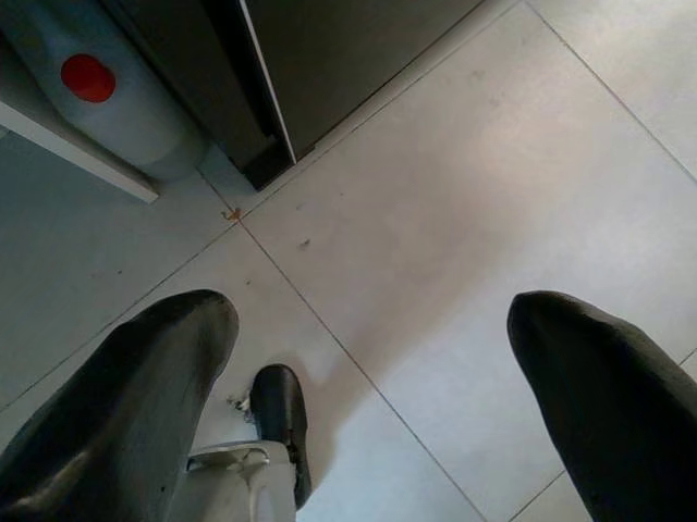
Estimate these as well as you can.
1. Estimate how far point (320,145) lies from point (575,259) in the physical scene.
429 mm.
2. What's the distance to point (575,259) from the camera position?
672 mm.
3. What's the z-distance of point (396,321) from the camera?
653 mm.
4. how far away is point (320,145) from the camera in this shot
676 mm.
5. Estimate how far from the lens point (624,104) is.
701 mm.
